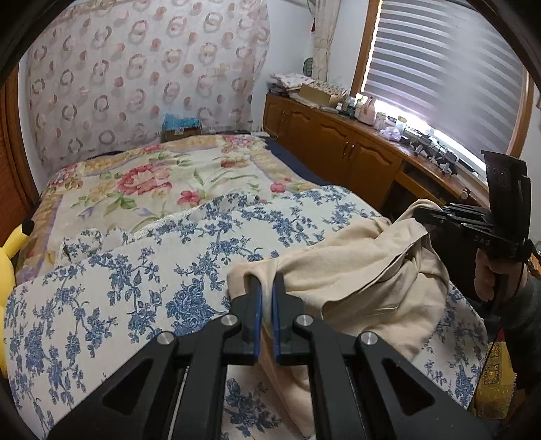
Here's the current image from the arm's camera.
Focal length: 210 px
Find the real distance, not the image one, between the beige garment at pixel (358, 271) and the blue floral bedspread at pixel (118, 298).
24 centimeters
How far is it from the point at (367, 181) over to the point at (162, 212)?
122 centimeters
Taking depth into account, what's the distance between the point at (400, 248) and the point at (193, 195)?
74 centimeters
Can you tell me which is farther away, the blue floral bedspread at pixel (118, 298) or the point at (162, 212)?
The point at (162, 212)
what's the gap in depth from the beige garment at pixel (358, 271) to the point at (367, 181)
111 centimeters
